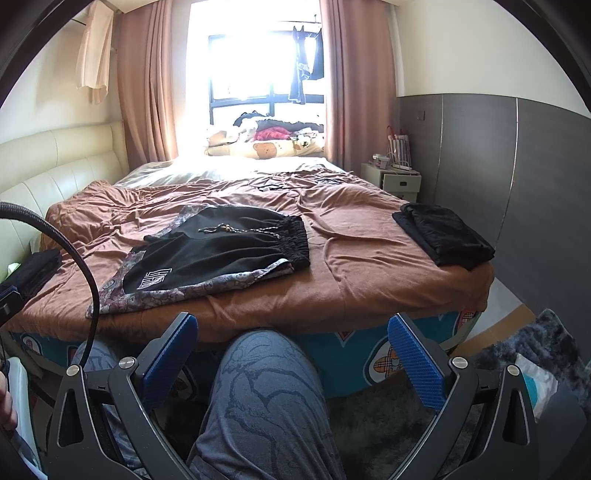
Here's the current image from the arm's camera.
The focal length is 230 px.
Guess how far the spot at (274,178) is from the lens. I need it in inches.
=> The spot at (274,178) sits about 38.9 inches away.
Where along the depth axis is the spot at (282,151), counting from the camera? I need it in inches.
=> Estimated at 63.7 inches.
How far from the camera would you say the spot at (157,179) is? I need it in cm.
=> I'd say 107.0 centimeters.
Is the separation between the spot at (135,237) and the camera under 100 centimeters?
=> Yes
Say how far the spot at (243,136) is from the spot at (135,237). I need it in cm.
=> Approximately 131.1 centimeters.
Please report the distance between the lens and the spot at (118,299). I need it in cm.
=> Its depth is about 31.4 centimeters.
